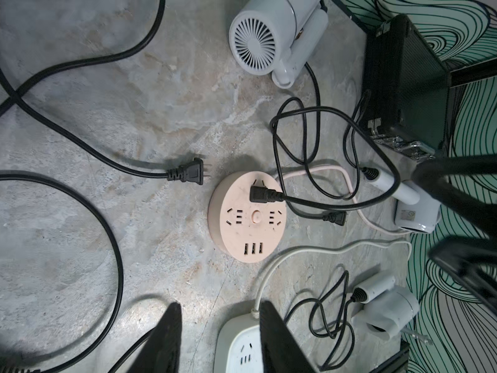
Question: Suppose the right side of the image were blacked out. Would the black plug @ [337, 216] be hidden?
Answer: Yes

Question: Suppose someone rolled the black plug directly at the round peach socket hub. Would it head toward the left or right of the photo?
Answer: Left

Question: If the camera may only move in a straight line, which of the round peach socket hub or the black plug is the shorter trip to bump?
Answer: The round peach socket hub

